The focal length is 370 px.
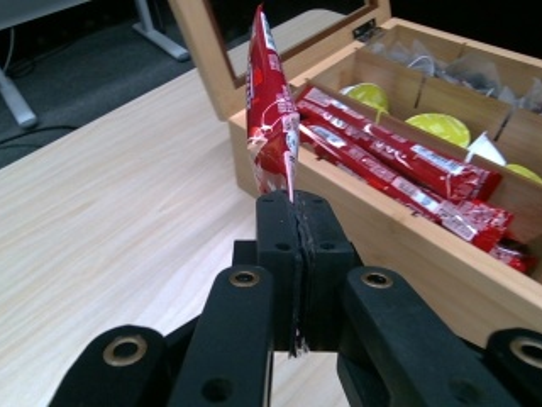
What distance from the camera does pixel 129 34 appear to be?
207.4 cm

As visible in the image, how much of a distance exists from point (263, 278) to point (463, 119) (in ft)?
0.976

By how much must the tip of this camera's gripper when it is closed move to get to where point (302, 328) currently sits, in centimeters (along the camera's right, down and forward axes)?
(0.2, 2.1, -2.8)

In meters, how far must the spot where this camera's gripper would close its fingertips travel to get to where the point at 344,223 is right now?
0.142

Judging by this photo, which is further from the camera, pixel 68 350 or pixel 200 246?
pixel 200 246

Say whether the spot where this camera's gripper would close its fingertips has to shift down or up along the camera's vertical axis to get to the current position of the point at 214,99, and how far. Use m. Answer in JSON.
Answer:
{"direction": "up", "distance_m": 0.087}

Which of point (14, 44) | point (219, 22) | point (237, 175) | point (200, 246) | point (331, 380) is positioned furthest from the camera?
point (14, 44)

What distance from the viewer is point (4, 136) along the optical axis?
1.508m

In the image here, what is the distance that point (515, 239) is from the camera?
251mm

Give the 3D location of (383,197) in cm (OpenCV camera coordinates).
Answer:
(6.7, -0.4, 22.2)

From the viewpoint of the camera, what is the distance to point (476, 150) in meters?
0.279

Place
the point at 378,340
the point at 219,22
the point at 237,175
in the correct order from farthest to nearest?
the point at 237,175 → the point at 219,22 → the point at 378,340

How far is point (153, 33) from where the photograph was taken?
6.470 feet

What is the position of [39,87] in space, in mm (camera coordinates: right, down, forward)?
(-1135, -569, 1750)

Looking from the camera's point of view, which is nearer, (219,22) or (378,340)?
(378,340)

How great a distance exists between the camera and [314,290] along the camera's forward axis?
0.082m

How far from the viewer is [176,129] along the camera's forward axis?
1.299 ft

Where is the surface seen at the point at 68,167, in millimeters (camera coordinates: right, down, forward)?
(-205, -37, 363)

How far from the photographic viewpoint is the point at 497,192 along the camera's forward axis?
0.246 m

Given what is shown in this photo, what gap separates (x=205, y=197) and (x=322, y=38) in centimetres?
17.8

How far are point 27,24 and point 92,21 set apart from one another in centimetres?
35.4

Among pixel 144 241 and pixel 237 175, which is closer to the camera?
pixel 144 241

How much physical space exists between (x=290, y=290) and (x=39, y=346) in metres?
0.243

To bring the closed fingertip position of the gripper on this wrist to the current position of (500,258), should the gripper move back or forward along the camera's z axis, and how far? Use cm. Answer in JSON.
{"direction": "forward", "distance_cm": 10.3}

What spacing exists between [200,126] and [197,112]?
0.026 m

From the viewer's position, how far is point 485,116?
295 mm

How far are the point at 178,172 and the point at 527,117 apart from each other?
0.290 metres
